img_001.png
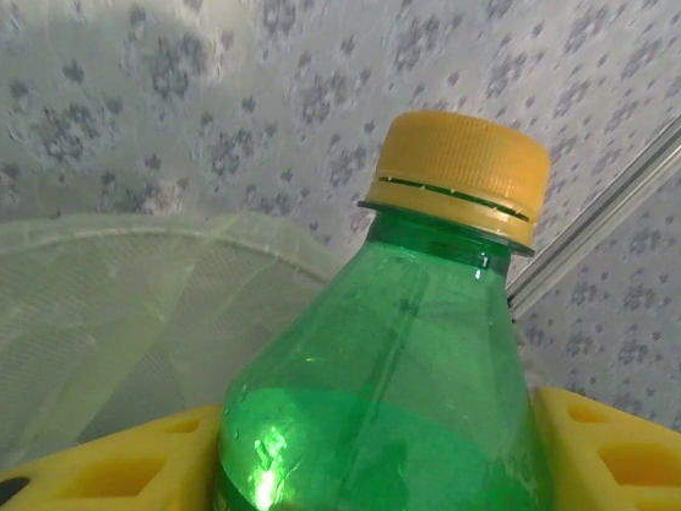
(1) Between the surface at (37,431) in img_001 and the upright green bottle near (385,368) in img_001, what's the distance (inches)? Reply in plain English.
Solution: About 11.5 in apart.
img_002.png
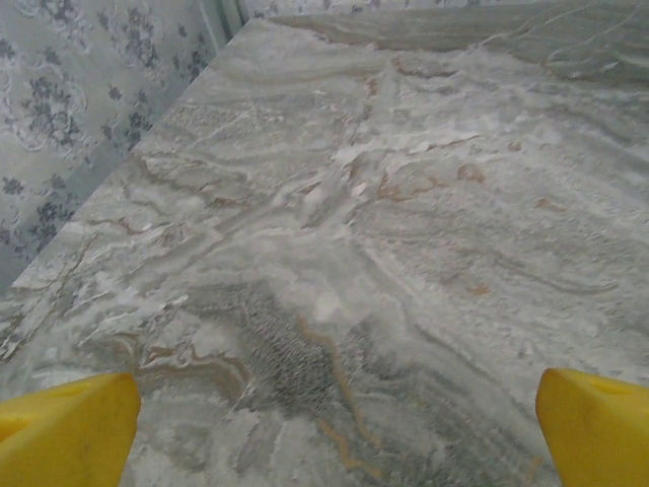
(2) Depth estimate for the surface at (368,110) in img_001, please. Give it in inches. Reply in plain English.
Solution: Depth: 16.4 in.
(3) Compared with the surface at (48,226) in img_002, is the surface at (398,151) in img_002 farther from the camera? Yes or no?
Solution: no
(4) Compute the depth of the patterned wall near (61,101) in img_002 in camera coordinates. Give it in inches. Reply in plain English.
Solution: Its depth is about 11.3 in.
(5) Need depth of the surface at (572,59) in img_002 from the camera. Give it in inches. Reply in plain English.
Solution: About 10.7 in from the camera.
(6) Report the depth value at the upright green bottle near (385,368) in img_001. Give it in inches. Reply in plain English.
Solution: Maybe 2.7 in.
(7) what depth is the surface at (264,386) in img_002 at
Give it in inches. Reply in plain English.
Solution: Around 6.3 in.
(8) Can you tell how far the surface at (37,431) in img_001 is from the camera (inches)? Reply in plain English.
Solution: Somewhere near 11.1 in.
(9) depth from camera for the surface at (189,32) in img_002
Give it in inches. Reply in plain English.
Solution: 15.8 in.
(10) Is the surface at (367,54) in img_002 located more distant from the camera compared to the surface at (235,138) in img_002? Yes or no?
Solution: yes
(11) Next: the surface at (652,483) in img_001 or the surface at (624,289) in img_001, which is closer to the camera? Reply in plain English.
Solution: Should be the surface at (652,483) in img_001.
